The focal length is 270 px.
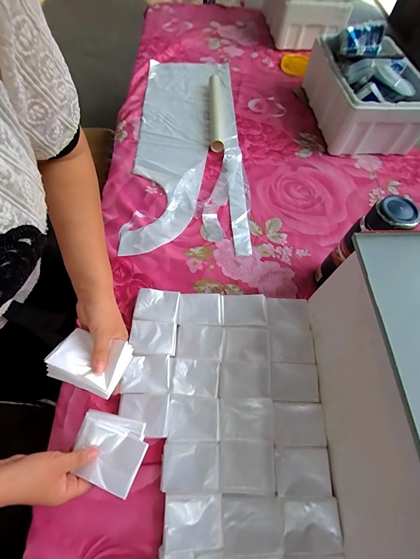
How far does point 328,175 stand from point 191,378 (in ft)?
2.151

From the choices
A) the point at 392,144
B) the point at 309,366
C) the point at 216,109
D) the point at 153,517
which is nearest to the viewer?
the point at 153,517

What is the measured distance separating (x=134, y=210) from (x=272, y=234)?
355mm

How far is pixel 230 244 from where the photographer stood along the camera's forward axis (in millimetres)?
651

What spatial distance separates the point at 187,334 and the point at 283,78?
87.1 centimetres

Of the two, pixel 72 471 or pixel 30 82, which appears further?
pixel 72 471

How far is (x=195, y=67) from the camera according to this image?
0.926 m

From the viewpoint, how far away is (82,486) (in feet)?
1.135

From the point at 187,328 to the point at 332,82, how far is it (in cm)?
71.3

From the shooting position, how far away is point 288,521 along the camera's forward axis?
0.388 m

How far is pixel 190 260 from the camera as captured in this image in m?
0.624

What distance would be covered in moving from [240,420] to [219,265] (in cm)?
32.5

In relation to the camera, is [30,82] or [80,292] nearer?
[30,82]

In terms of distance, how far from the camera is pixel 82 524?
0.397 meters

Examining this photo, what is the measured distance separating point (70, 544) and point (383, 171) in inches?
40.28

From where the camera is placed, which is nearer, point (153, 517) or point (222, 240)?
point (153, 517)

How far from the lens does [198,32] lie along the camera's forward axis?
0.984m

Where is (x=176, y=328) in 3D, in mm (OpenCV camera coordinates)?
(-67, 97, 528)

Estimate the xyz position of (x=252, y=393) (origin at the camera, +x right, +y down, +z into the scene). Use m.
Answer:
(0.075, 0.198, 0.465)

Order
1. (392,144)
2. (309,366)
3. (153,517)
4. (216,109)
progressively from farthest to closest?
(216,109), (392,144), (309,366), (153,517)

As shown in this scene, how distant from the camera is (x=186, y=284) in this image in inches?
23.72

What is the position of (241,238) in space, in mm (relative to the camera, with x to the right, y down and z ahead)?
(78, -102, 655)

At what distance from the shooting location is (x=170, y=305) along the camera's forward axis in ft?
1.773
